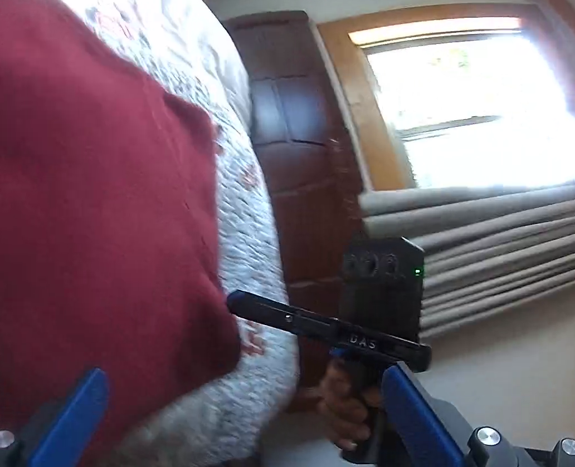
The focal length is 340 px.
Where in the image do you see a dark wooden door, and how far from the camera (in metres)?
(300,156), 1.294 metres

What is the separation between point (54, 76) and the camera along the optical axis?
148 millimetres

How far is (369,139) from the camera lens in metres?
1.421

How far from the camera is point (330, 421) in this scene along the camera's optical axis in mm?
301

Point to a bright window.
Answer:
(480, 106)

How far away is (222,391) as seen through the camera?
1.699ft

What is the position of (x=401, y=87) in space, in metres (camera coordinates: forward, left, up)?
(1.518, -0.573, 0.720)

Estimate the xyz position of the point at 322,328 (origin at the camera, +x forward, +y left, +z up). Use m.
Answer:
(0.246, -0.027, -0.069)

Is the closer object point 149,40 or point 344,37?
point 149,40

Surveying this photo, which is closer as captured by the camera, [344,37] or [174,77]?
[174,77]

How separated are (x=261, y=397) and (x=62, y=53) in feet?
1.973

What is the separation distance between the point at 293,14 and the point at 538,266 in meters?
1.554

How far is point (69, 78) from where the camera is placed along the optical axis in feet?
0.522

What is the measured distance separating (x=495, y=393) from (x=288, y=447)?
0.928 m

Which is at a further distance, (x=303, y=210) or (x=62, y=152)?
(x=303, y=210)

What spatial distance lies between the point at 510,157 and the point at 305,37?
1.100 meters

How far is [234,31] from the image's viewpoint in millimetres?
1437

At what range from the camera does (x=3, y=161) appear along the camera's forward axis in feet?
0.395

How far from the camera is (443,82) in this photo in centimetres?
147.4

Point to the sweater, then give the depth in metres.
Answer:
(66, 200), 0.153 metres
